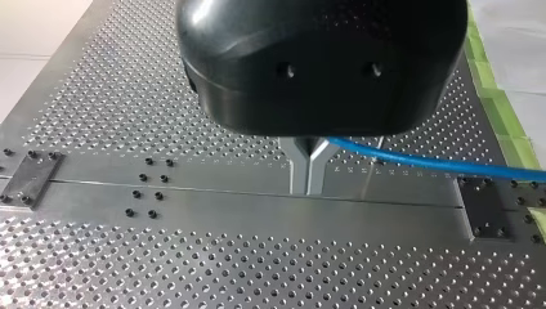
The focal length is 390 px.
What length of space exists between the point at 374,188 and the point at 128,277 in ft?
1.116

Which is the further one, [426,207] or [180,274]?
[426,207]

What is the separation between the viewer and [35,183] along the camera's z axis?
0.543 meters

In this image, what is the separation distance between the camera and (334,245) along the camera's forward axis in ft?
1.635

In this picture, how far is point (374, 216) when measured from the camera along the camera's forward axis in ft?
1.716

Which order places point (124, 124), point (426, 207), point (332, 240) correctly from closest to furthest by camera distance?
point (332, 240) → point (426, 207) → point (124, 124)

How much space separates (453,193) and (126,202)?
0.451m

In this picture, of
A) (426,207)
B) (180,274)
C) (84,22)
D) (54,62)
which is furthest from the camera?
(84,22)

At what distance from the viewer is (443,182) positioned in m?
0.563

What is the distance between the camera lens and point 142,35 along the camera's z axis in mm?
795

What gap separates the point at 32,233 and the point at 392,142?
517 mm

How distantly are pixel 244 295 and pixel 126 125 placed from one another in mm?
343

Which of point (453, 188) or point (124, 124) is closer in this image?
point (453, 188)

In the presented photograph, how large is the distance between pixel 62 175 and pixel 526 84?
79.3 cm

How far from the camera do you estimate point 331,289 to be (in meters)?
0.457

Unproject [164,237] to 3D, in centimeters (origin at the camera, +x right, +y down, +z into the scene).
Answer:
(-14.3, 9.0, 49.6)

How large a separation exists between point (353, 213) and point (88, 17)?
703 mm

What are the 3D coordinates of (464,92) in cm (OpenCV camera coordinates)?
(33.1, -13.2, 69.6)

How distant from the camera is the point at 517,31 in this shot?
0.848 meters

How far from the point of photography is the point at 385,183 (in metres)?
0.559

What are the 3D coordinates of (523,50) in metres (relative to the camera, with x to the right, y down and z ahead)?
(0.502, -0.237, 0.800)

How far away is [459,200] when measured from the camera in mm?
542

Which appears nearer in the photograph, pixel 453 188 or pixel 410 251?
pixel 410 251
